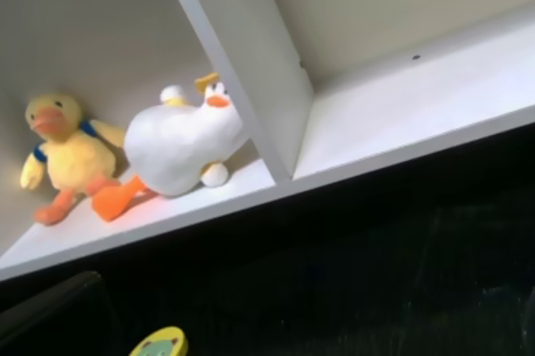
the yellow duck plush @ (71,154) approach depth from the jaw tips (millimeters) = 320
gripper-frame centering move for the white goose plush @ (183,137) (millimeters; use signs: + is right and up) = -114, -86
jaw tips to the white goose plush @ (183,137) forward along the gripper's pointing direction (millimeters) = 239
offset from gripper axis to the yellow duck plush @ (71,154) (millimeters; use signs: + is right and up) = -263, -149
